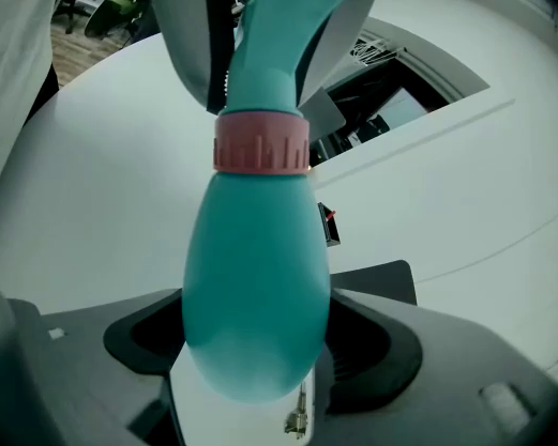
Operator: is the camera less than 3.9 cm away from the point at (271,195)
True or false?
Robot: false
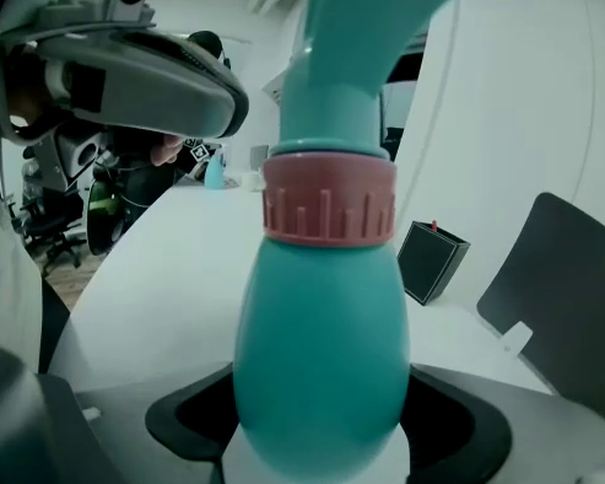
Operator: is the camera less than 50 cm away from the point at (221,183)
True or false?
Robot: false
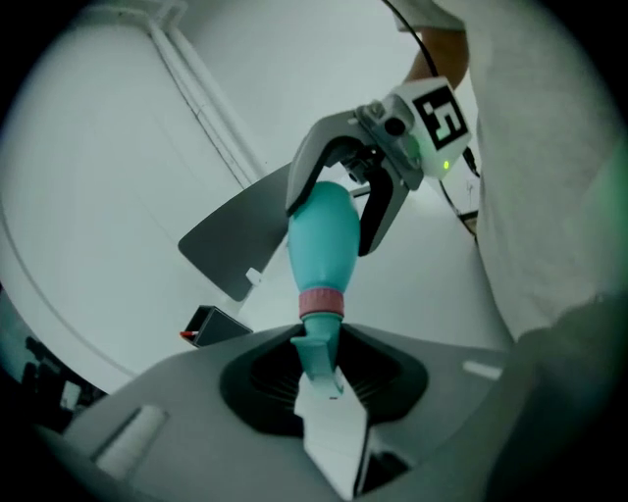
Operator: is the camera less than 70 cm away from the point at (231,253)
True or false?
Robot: true
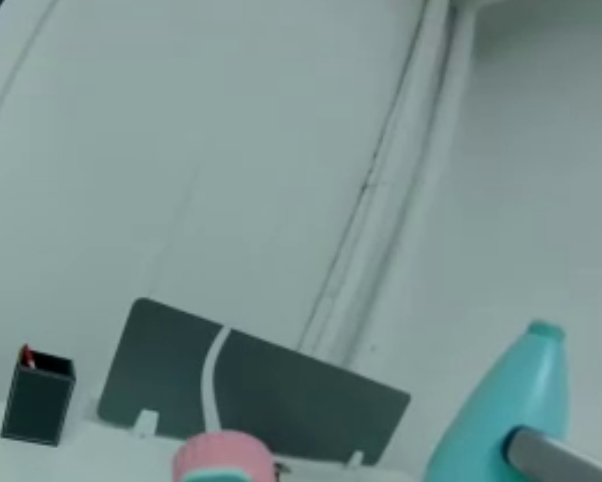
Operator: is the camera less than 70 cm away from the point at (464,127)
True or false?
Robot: false
